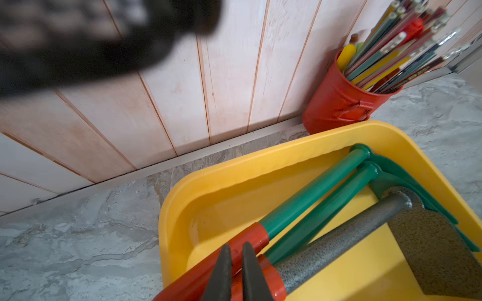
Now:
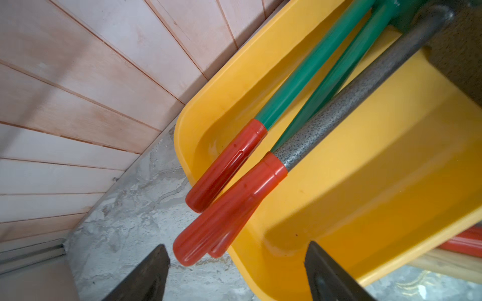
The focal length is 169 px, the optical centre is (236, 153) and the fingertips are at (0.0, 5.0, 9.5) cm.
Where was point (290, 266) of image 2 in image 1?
out of view
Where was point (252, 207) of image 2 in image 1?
out of view
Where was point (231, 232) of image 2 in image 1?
out of view
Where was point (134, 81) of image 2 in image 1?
[143, 117]
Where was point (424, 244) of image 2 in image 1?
out of view
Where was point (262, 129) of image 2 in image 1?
[265, 239]
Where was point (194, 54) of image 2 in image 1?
[212, 121]
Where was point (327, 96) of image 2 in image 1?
[317, 227]
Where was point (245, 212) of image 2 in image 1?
out of view
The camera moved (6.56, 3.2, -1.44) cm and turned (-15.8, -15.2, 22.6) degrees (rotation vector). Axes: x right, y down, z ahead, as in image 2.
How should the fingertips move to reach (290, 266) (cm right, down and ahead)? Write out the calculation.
Match in image 1: out of view, so can't triangulate
Depth by eye ~ 20.8 cm
Right of the camera ~ 6.6 cm
Down from the camera ~ 13.0 cm
From the fingertips = (right, down, depth) - fingertips = (6.6, 13.0, 20.8) - (0.0, 5.0, 9.5) = (6.6, 8.0, 11.3) cm
Between the fingers? no
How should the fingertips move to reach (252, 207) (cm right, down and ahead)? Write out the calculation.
Match in image 1: out of view, so can't triangulate
Depth by eye ~ 14.5 cm
Right of the camera ~ 1.4 cm
Down from the camera ~ 4.3 cm
From the fingertips = (right, down, depth) - fingertips = (1.4, 4.3, 14.5) - (0.0, 5.0, 9.5) = (1.4, -0.7, 5.0) cm
Between the fingers? no
